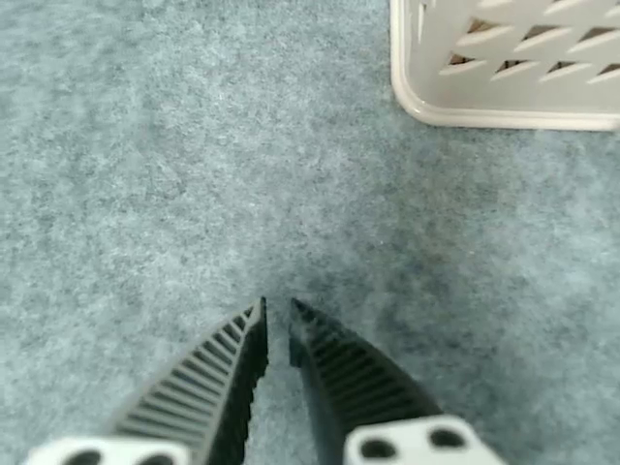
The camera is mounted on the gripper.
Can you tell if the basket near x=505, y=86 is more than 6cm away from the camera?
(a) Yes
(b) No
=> (a)
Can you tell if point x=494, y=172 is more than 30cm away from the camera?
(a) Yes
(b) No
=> (b)
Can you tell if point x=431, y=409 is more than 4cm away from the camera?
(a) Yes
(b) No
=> (a)
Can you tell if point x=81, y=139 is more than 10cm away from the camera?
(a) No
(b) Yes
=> (b)
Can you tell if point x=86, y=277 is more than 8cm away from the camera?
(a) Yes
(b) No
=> (a)
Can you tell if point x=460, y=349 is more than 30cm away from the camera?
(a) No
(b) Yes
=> (a)
